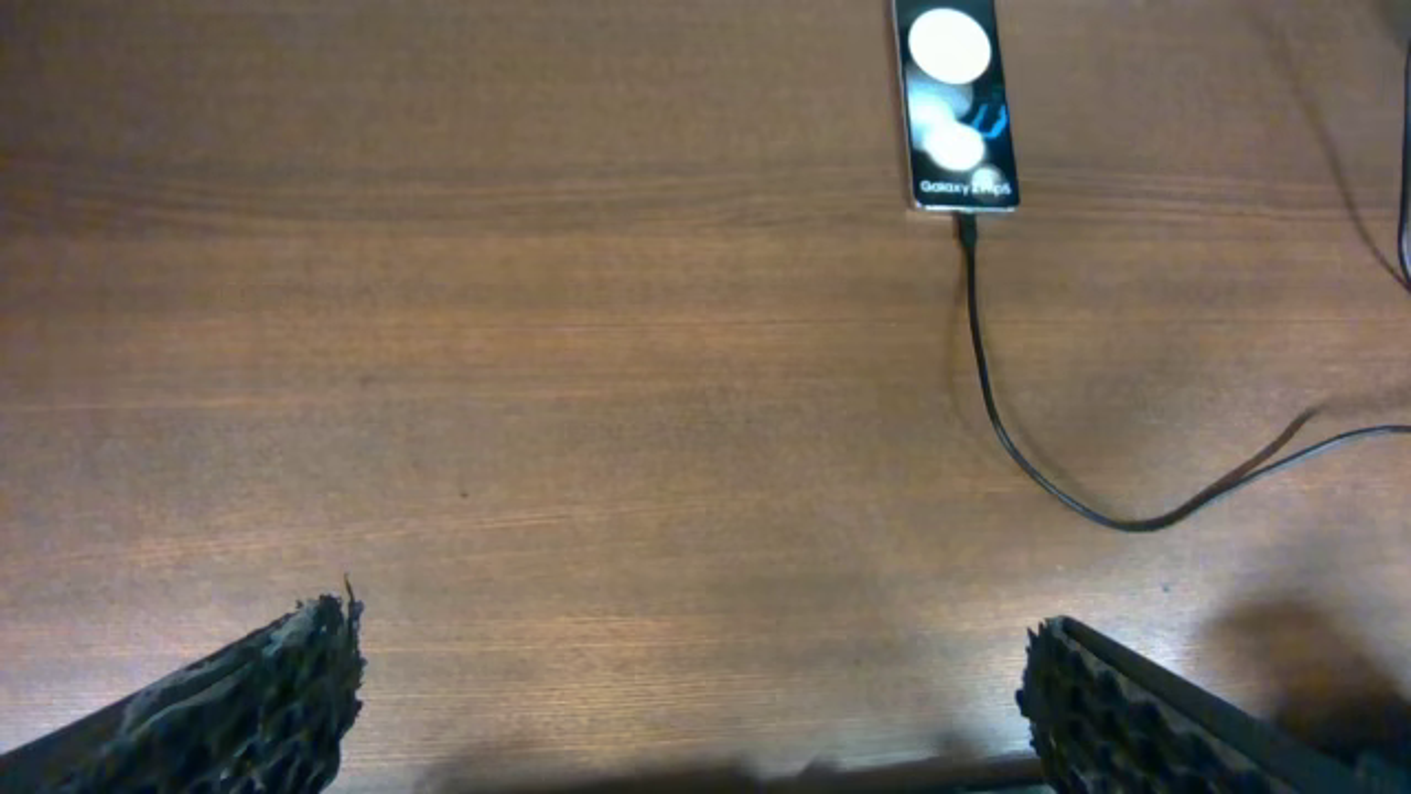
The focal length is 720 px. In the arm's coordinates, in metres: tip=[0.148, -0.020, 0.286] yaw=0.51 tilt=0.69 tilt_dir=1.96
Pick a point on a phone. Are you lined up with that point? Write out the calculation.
Phone: at (962, 175)
Where the gripper would land if lowered straight down: (649, 587)
Gap right in the image: about 0.190 m
Gap up in the image: about 0.255 m
Image right, in the arm's axes = (cos(yaw), sin(yaw)) = (cos(0.51), sin(0.51)) = (0.873, 0.488)
Image up, in the arm's axes = (-sin(yaw), cos(yaw)) = (-0.488, 0.873)
Move = gap right * image right + gap up * image up = 0.190 * (0.873, 0.488) + 0.255 * (-0.488, 0.873) = (0.041, 0.315) m
Goal = tip + move = (0.148, -0.020) + (0.041, 0.315) = (0.189, 0.295) m
Distance to move = sqrt(0.041^2 + 0.315^2) = 0.318 m
Lined up (within 0.02 m)? 0.318 >= 0.02, so no
